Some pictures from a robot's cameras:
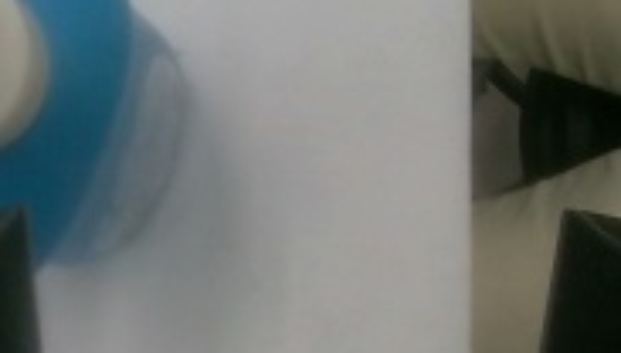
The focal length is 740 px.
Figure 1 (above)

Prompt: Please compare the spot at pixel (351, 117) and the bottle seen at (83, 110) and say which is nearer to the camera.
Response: bottle seen at (83, 110)

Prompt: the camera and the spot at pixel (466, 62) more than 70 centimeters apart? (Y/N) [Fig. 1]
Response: N

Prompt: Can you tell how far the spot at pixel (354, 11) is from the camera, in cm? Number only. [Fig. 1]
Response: 31

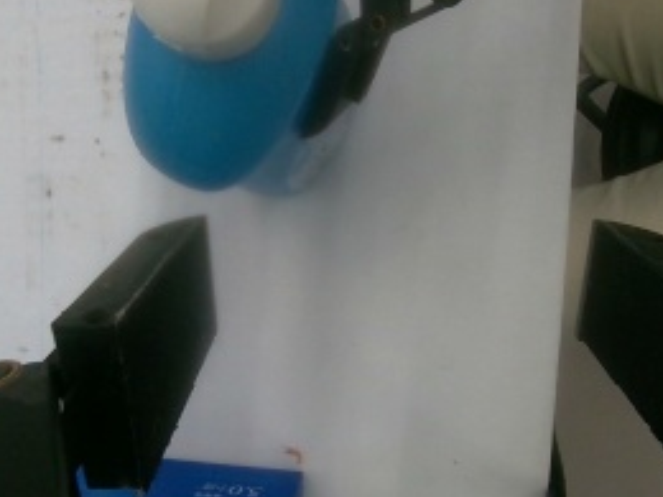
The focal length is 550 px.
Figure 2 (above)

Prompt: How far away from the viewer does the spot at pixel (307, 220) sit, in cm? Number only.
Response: 31

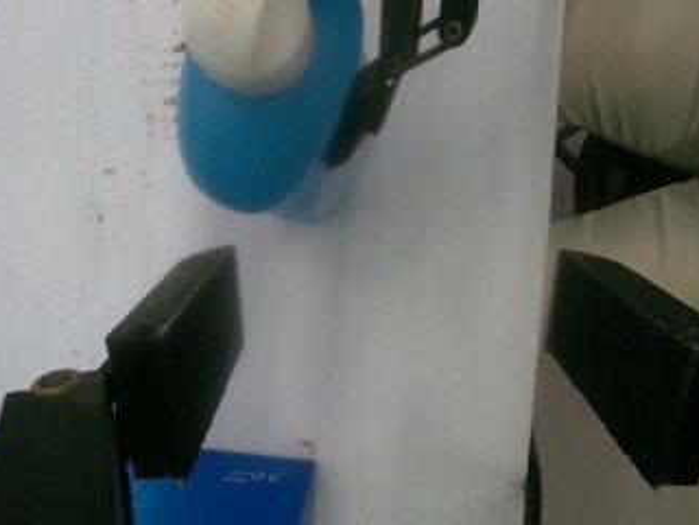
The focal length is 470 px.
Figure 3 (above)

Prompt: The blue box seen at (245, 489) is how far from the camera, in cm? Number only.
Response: 28

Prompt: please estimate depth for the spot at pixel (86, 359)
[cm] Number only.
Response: 32

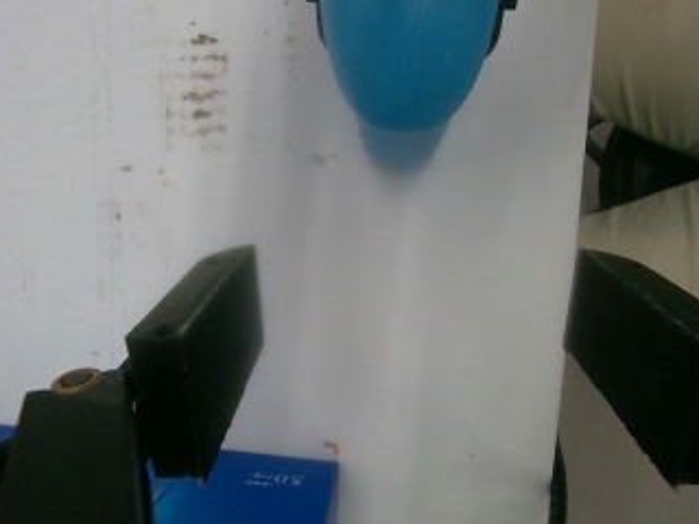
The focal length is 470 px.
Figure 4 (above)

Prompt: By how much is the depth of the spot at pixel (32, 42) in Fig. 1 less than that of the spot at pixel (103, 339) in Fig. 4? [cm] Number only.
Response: 19

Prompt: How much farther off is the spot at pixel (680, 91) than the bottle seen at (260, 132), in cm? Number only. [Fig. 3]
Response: 28

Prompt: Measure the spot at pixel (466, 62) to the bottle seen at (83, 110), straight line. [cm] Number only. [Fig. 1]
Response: 21

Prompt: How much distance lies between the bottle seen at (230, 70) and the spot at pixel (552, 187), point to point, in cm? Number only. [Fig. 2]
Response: 22

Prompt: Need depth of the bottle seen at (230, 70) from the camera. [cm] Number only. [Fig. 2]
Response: 13

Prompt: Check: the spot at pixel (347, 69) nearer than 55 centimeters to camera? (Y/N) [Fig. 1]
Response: Y

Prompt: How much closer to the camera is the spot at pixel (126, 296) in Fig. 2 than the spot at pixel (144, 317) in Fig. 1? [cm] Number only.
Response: 22

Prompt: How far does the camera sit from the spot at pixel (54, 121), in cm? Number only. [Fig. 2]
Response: 31

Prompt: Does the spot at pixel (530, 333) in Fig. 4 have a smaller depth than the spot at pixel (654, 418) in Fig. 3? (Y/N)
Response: N

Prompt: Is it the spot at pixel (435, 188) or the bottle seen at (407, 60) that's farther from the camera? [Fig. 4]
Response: spot at pixel (435, 188)

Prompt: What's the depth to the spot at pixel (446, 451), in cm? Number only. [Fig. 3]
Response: 31

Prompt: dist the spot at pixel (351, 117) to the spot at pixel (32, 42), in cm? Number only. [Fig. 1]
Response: 20

